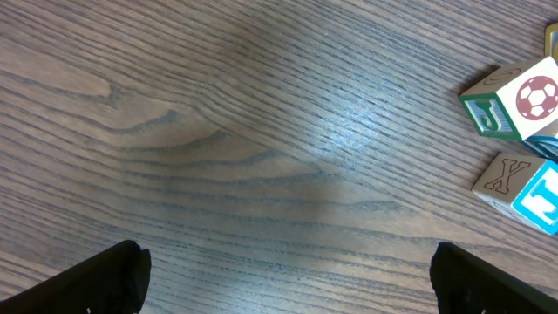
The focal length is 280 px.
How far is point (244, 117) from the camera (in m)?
0.17
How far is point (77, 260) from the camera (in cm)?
17.6
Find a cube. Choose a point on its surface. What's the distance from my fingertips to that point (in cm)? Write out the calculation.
Where the fingertips would meet: at (277, 257), depth ≈ 9.5 cm
Cube: at (510, 103), depth ≈ 13.7 cm
Forward = object depth − fingertip depth = 13.7 − 9.5 = 4.2 cm
Right of the fingertips ≈ 11.3 cm
Down from the fingertips ≈ -6.0 cm
Total distance = √(forward² + right² + down²) = √(4.2² + 11.3² + (-6.0)²) = 13.5 cm
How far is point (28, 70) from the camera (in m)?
0.16
